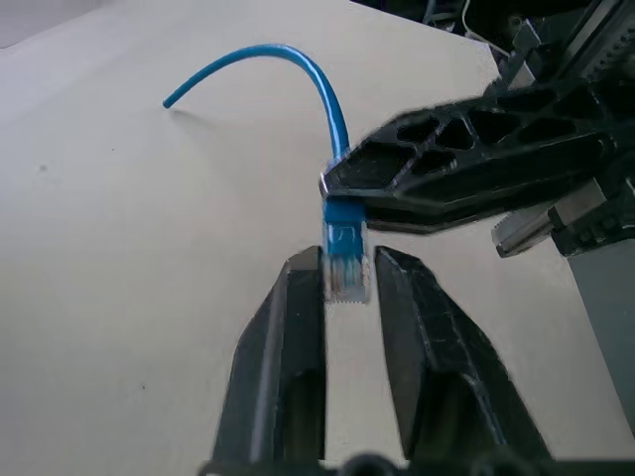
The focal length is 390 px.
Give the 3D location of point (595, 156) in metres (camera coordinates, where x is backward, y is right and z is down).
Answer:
(-0.089, 0.064, -0.019)

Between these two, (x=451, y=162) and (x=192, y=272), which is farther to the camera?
(x=192, y=272)

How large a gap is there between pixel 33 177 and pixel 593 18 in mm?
233

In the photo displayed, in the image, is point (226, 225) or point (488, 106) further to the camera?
point (226, 225)

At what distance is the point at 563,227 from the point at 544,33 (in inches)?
2.22

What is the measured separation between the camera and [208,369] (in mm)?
144

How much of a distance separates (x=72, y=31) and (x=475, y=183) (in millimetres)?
346

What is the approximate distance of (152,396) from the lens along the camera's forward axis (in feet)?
0.437

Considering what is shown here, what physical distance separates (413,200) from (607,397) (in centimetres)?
15.8

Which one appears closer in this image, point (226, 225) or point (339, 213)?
point (339, 213)

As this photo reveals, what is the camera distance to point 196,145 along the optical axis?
0.236 meters

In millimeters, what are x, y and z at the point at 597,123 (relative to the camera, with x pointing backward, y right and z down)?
(-89, 64, -27)

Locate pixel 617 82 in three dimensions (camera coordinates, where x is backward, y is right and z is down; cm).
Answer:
(-9.7, 7.6, -4.0)

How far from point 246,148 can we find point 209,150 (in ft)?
0.074

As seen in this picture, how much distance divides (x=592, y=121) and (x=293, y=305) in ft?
0.267

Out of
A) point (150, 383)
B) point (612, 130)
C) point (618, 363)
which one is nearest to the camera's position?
point (612, 130)

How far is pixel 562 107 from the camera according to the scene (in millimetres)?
96

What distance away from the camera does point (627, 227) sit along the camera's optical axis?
0.294ft

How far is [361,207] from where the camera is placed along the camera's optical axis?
9.7cm

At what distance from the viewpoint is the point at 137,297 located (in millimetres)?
157

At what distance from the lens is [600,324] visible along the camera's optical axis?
204 millimetres

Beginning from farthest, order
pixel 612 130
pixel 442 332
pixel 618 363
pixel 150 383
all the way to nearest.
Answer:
pixel 618 363
pixel 150 383
pixel 612 130
pixel 442 332

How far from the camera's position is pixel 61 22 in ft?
1.003
